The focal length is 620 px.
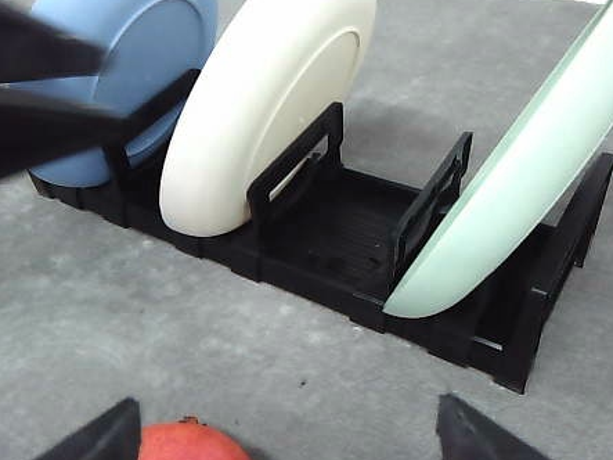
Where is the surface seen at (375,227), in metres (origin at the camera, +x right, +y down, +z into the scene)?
(0.048, -0.001, 0.436)

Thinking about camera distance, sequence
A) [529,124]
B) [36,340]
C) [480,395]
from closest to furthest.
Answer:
[529,124] < [480,395] < [36,340]

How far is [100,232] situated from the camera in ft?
1.538

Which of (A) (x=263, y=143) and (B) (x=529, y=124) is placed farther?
(A) (x=263, y=143)

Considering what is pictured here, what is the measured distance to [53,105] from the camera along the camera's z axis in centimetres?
24.7

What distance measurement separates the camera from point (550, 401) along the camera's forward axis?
0.330 m

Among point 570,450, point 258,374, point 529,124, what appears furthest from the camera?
point 258,374

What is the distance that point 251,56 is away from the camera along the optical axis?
0.999 feet

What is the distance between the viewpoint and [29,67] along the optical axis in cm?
31.6

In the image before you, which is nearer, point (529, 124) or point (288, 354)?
point (529, 124)

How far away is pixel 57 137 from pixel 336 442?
0.661 ft

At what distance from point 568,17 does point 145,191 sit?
17.87 inches

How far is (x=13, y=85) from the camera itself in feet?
1.113

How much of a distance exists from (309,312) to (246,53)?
16.4cm

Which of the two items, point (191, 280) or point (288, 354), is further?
point (191, 280)

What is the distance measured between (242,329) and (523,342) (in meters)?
0.165

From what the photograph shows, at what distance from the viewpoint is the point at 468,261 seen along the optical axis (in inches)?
10.14

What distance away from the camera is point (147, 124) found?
0.456 metres

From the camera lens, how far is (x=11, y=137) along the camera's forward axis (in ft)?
0.784

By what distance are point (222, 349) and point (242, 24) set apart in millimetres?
186

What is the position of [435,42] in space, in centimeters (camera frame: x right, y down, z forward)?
(12.6, -18.4, 63.5)

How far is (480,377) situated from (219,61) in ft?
0.710

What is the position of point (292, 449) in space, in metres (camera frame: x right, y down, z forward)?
(-0.007, 0.115, 0.323)
